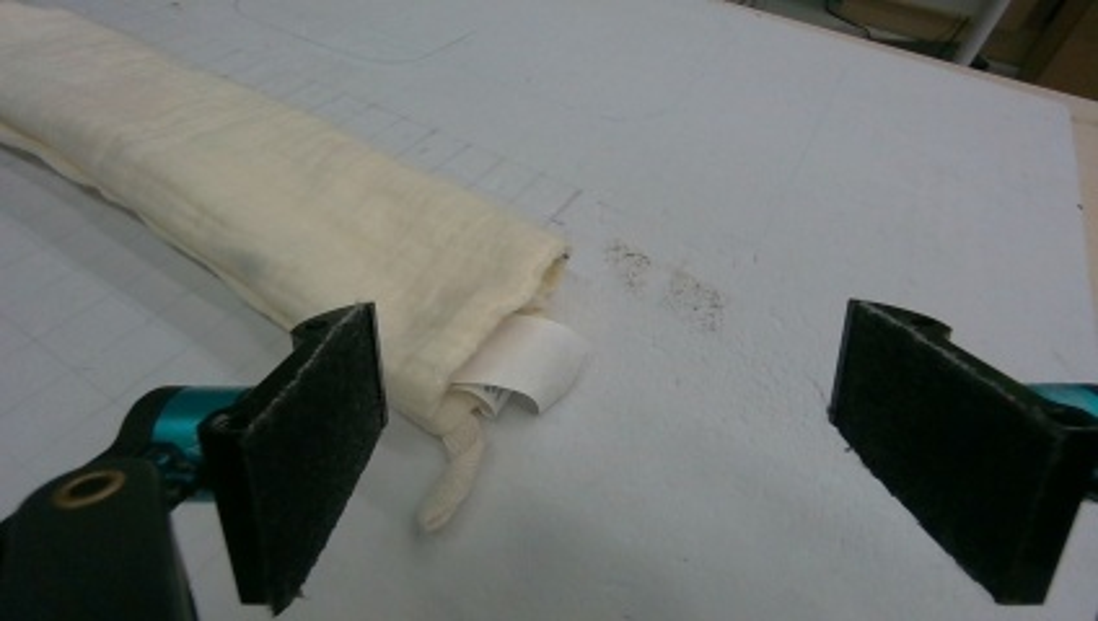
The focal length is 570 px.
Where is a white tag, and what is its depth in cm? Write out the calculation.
Pixel: (524, 366)
Edges: (482, 412), (563, 326)
Span in pixels = √((563 − 482)² + (412 − 326)²) = 118 px
Actual span ≈ 3.6 cm
Distance = focal length × actual span ÷ span in pixels = 570 × 3.6 ÷ 118 = 17.4 cm
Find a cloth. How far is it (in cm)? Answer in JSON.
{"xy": [324, 228], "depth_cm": 18.3}
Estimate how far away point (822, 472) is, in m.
0.158
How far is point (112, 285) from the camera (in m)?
0.186
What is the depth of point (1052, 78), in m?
1.741
